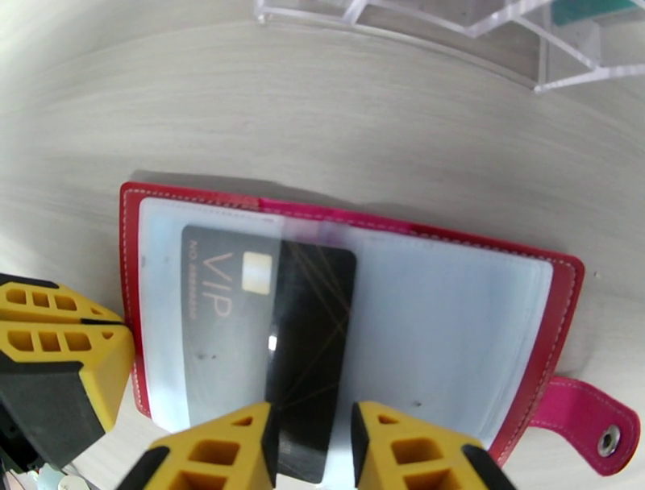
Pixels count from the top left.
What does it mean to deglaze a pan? Loosening browned bits with liquid
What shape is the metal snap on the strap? Round
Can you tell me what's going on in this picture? Yellow and black gripper fingers are at an open pink-red holder with a dark VIP card behind clear plastic, lying on a pale surface near a clear plastic container.
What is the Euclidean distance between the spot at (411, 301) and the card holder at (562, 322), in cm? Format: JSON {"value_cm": 4.8}
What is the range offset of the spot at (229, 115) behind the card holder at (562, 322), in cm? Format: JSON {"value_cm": 2.1}
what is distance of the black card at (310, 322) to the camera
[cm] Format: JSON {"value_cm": 9.2}
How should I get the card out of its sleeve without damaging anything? Hold the holder steady and slide the card out gently by its edge so the clear plastic doesn't tear.
